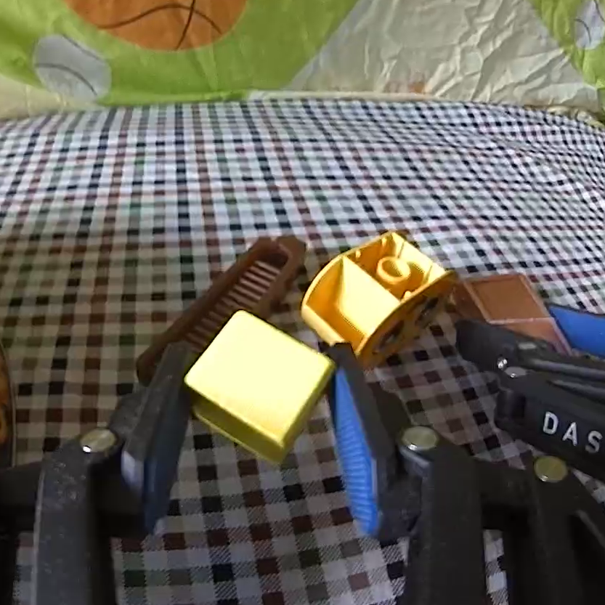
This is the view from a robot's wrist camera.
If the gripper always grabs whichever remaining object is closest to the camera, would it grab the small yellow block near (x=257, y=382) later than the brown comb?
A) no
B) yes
A) no

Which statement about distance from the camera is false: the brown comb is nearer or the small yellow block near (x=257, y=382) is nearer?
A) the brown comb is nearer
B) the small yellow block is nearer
A) the brown comb is nearer

